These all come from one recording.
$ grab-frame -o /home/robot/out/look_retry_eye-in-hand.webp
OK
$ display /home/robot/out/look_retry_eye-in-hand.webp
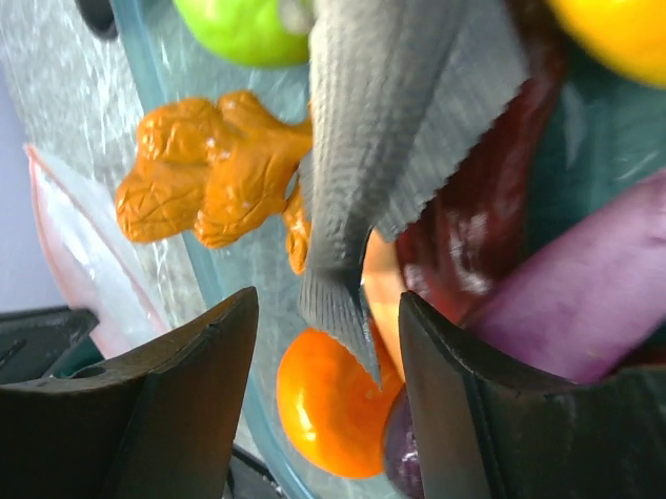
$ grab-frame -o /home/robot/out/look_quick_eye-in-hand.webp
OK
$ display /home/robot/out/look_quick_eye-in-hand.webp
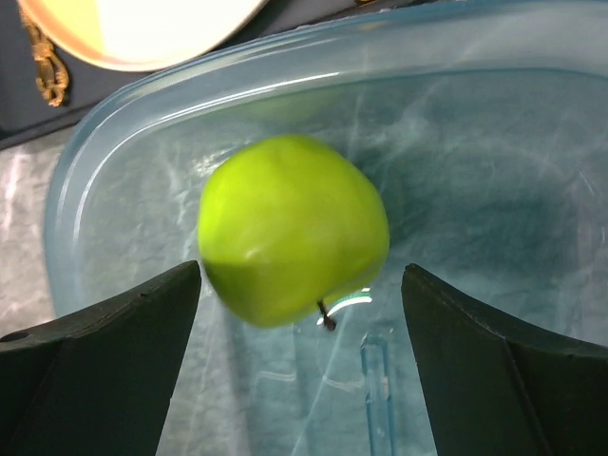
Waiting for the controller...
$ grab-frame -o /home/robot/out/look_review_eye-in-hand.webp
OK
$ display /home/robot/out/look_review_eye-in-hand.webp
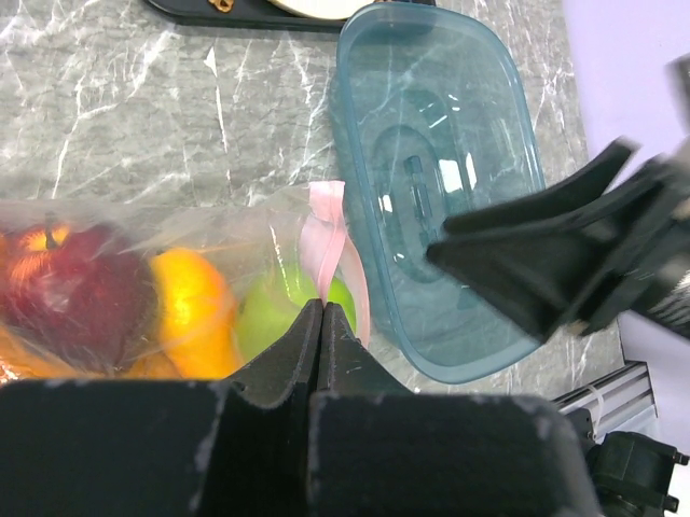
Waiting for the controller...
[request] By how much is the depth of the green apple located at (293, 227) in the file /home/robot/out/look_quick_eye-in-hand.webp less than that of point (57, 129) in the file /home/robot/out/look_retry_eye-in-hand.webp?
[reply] 42.5 cm.
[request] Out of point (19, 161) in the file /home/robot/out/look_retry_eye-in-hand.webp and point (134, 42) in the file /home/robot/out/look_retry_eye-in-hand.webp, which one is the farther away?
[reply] Point (19, 161) in the file /home/robot/out/look_retry_eye-in-hand.webp.
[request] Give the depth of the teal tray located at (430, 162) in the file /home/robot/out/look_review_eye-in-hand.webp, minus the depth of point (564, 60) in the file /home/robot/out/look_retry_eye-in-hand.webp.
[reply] 37.5 cm.
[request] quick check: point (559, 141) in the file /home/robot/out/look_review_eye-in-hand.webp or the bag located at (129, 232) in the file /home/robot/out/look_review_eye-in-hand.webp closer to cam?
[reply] The bag located at (129, 232) in the file /home/robot/out/look_review_eye-in-hand.webp.
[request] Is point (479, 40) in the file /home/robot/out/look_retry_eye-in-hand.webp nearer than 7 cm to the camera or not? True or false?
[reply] False.
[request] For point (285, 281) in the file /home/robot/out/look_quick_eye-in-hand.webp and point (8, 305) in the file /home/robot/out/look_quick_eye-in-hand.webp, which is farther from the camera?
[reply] Point (8, 305) in the file /home/robot/out/look_quick_eye-in-hand.webp.
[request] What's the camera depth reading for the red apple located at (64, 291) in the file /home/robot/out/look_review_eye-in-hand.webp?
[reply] Approx. 24.9 cm.
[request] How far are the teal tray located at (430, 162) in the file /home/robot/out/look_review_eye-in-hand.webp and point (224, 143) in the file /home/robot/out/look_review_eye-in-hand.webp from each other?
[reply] Approx. 24.4 cm.
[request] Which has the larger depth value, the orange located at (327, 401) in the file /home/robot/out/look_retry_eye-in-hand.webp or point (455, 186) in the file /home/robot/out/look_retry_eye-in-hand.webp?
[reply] The orange located at (327, 401) in the file /home/robot/out/look_retry_eye-in-hand.webp.
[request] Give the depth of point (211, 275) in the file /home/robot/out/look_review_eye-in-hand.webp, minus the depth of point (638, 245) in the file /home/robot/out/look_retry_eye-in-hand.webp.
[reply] 17.5 cm.
